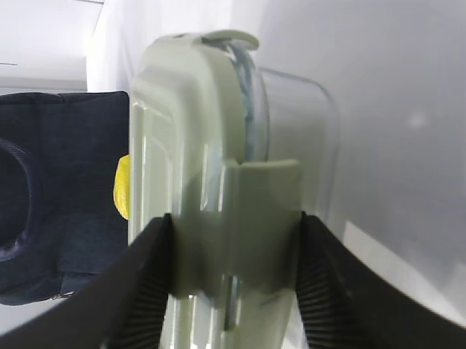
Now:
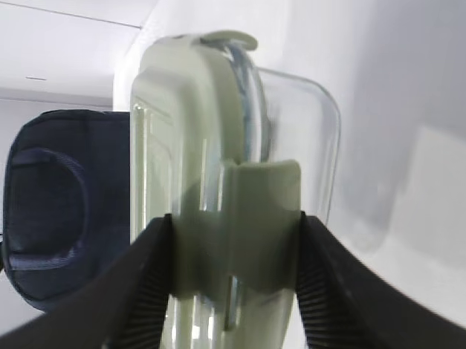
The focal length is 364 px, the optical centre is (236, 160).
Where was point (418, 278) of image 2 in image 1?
hidden
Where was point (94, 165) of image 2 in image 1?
[43, 151]
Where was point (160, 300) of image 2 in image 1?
on the gripper
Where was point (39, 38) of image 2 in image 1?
out of view
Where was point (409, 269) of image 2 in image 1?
hidden
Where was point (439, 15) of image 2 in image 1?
out of view
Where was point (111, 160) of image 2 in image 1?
[62, 145]
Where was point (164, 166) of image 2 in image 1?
moved
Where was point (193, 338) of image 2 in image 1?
moved
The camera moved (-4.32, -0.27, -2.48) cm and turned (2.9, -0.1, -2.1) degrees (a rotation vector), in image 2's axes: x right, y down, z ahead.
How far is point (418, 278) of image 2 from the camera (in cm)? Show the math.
In image 1: hidden, so can't triangulate
Depth by eye: about 17.3 cm
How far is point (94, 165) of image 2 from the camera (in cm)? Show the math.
In image 1: (43, 151)
Lens distortion: small
Corrected for the turn = (43, 151) rotated by (-2.9, 0.1, 2.1) degrees = (44, 162)
Disparity in x = 44 - 94 = -50 px
Pixels from centre = 44 - 236 = -192 px
Depth = (focal length * move right - pixels from centre * move ahead) / disparity = (364 * (-4.32) - (-192) * (-2.48)) / (-50) = (-1572.48 - 476.16) / (-50) = -2048.64 / (-50) = 41.0 cm
